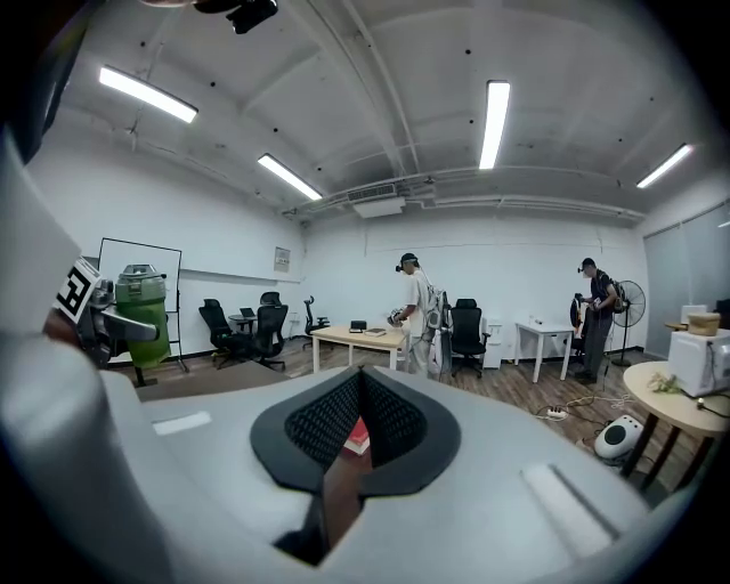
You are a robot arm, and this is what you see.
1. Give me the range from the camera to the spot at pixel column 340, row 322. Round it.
3.9 metres.
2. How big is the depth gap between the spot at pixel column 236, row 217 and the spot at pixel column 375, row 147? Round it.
0.4 metres.
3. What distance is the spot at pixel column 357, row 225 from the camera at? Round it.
3.9 metres.
